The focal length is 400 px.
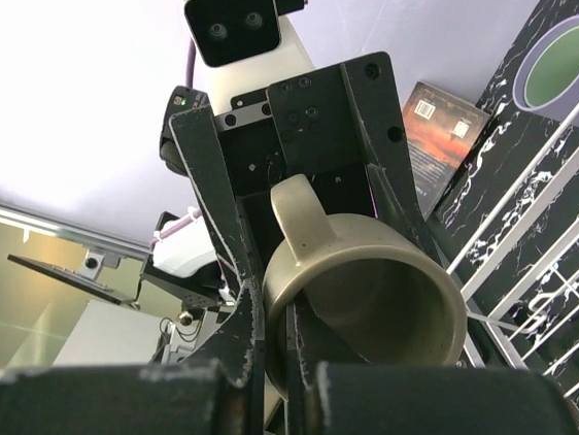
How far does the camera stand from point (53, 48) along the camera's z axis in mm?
682

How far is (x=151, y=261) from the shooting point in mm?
505

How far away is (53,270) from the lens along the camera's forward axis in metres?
0.738

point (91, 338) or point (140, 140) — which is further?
point (91, 338)

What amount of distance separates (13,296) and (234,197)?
245.8cm

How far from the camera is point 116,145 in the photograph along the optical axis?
2.519ft

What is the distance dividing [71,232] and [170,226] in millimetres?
452

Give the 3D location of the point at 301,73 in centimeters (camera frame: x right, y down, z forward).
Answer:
(0.6, -7.5, 21.5)

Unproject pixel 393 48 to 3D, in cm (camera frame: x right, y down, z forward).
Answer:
(17.5, -28.5, 69.3)

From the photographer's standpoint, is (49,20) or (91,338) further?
(91,338)

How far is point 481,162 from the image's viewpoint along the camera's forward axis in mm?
638

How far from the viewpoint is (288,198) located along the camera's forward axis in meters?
0.126

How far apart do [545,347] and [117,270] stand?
80.1 cm

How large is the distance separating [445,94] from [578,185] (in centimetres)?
29.5

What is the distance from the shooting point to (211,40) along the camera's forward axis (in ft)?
0.644

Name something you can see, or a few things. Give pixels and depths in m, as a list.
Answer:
- barcode (424, 109): 0.714 m

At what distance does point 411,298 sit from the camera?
15.8 cm

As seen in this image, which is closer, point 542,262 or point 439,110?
point 542,262
